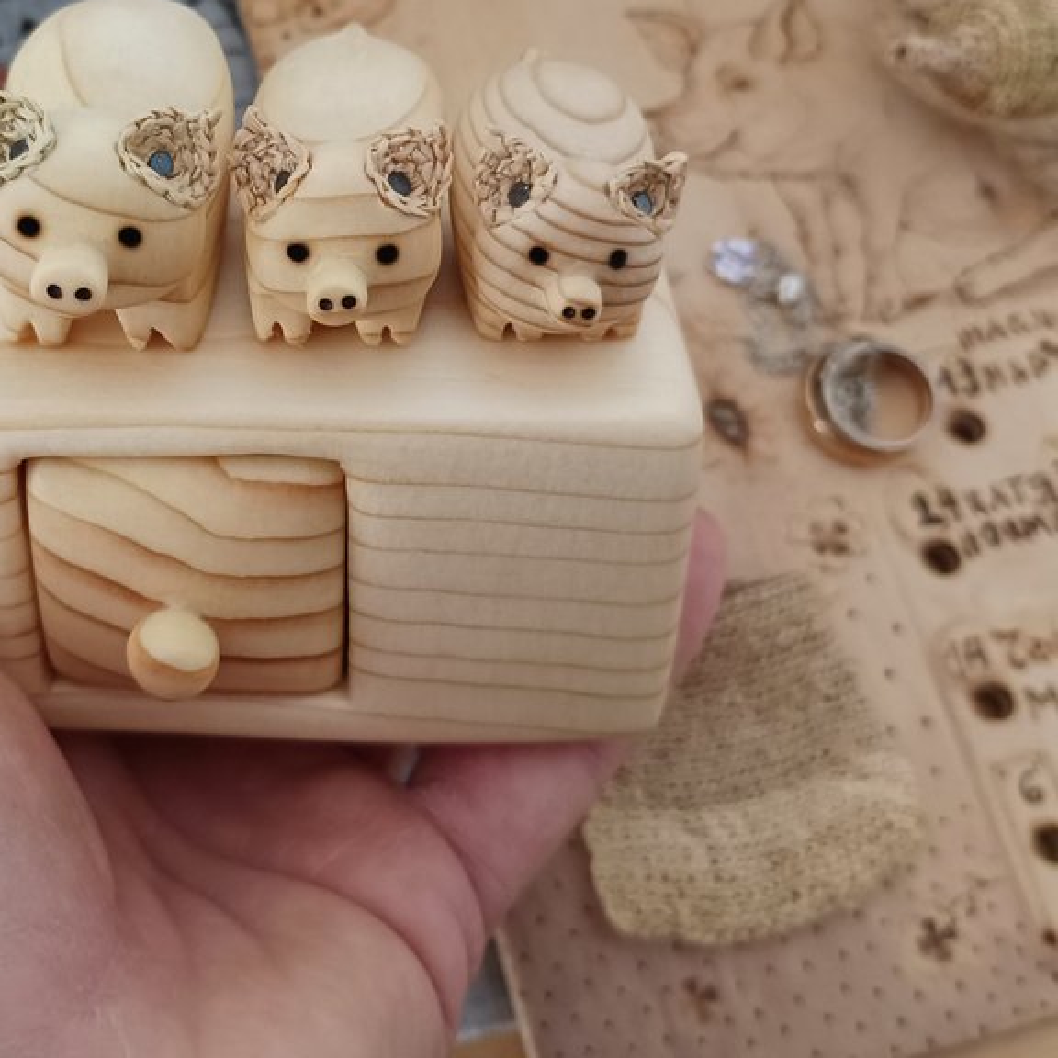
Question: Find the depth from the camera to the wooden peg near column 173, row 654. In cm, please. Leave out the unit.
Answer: 26.3

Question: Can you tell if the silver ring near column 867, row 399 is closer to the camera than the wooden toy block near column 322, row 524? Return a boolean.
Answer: False

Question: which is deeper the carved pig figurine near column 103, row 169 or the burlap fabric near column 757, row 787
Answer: burlap fabric

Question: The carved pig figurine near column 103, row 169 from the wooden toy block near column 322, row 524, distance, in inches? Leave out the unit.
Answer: 2.1

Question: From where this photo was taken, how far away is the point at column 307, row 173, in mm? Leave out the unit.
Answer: 248

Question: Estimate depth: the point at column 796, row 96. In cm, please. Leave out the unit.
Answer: 39.6

